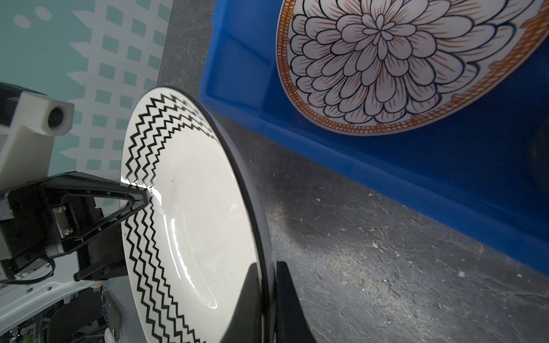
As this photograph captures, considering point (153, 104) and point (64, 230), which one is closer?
point (153, 104)

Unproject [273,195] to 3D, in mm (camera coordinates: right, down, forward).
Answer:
(-2, 31, 280)

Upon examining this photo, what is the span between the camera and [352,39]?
0.662 ft

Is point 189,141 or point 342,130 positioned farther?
point 342,130

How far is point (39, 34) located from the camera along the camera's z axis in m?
0.371

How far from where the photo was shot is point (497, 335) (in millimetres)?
160

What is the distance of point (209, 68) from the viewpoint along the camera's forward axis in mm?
207

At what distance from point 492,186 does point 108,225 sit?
1.099 ft

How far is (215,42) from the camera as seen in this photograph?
0.201m

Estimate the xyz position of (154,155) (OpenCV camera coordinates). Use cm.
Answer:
(-11.2, -1.4, 17.9)

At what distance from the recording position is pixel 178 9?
42.5 cm

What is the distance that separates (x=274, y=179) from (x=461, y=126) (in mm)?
197

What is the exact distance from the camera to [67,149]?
0.482 m

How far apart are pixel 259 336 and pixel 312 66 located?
0.760 ft

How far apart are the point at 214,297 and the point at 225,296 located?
0.054ft

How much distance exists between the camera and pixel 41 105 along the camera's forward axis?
162mm

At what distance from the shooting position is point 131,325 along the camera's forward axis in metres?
0.580

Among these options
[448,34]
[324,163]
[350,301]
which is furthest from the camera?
[350,301]

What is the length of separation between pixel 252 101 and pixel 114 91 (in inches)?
18.36

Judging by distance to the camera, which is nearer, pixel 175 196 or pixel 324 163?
pixel 324 163

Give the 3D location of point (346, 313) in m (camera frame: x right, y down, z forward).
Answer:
(0.079, 0.147, 0.225)

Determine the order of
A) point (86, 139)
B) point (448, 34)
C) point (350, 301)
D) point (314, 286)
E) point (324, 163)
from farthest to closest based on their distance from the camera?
1. point (86, 139)
2. point (314, 286)
3. point (350, 301)
4. point (448, 34)
5. point (324, 163)

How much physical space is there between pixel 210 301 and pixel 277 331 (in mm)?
119
